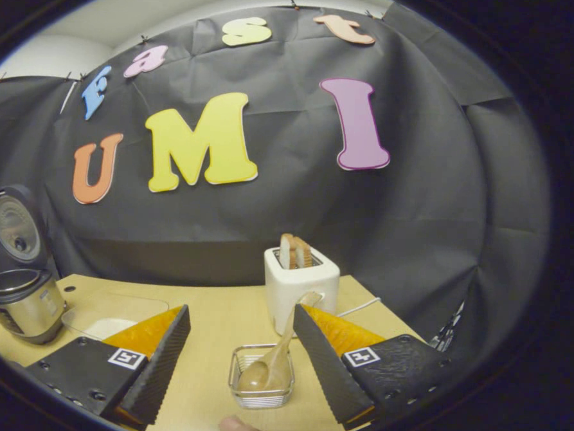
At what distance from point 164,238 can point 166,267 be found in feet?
0.373

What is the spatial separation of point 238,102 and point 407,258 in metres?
0.690

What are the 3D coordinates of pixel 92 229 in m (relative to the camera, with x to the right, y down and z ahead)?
(-0.713, 0.044, 0.538)

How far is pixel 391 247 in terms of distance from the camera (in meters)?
0.556

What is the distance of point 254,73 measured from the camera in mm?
517

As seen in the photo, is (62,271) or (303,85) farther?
(62,271)

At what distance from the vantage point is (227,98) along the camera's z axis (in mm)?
515

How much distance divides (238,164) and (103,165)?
0.541m

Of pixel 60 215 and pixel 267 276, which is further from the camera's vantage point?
pixel 60 215

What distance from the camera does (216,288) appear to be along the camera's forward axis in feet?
1.871

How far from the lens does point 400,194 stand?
1.724 feet

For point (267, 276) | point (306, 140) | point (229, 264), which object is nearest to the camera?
point (267, 276)

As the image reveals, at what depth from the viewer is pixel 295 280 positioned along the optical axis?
323 mm

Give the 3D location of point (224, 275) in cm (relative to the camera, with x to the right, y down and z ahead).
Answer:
(-17.7, 19.6, 57.5)

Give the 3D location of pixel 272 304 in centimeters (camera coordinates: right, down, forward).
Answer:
(-2.0, 19.4, 37.8)

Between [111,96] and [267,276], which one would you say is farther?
[111,96]

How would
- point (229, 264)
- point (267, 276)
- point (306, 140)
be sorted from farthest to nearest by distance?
point (229, 264)
point (306, 140)
point (267, 276)

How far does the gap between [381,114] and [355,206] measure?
11.86 inches

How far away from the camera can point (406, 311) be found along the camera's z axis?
52.2 centimetres

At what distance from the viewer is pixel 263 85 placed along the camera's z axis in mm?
512

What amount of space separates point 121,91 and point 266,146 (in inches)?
29.41

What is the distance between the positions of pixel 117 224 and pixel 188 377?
0.607 meters

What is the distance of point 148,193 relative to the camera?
54.2cm
